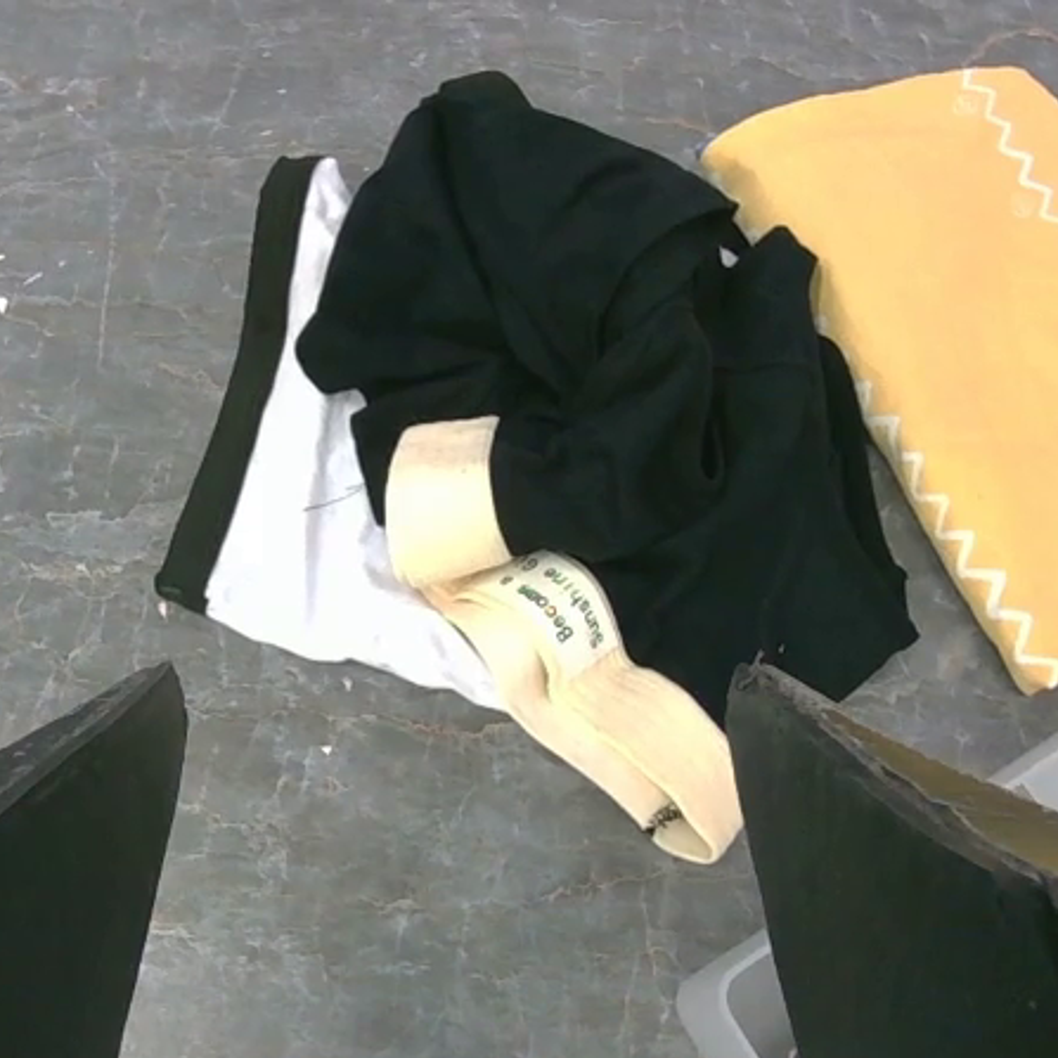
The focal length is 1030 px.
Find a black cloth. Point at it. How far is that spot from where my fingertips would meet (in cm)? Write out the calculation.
Where the fingertips would meet: at (455, 687), depth ≈ 15.0 cm
Black cloth: at (536, 301), depth ≈ 36.5 cm
Ahead = object depth − fingertip depth = 36.5 − 15.0 = 21.5 cm
Right of the fingertips ≈ 2.7 cm
Down from the fingertips ≈ -11.3 cm
Straight-line distance = √(ahead² + right² + down²) = √(21.5² + 2.7² + (-11.3)²) = 24.4 cm
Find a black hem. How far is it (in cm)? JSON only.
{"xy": [285, 188], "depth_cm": 40.5}
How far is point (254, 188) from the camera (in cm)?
45.0
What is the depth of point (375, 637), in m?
0.36
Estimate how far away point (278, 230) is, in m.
0.40
